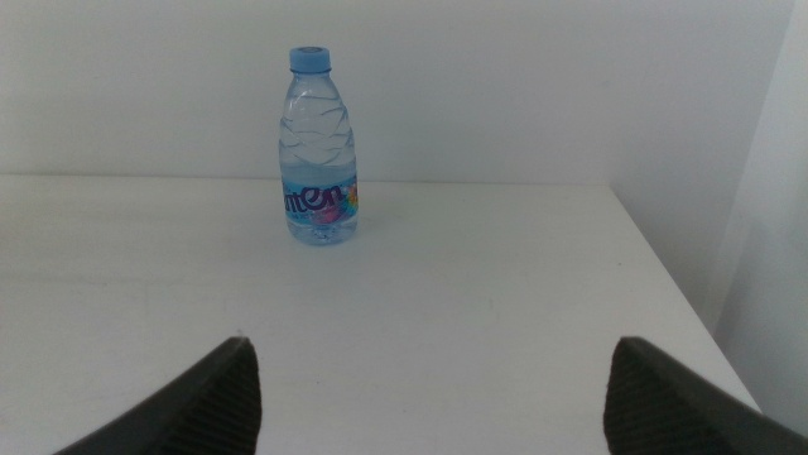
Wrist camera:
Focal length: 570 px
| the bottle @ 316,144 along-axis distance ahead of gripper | 371 mm |
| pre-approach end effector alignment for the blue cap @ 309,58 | left by 83 mm, then up by 43 mm |
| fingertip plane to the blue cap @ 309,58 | 377 mm |
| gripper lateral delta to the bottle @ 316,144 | left by 80 mm |
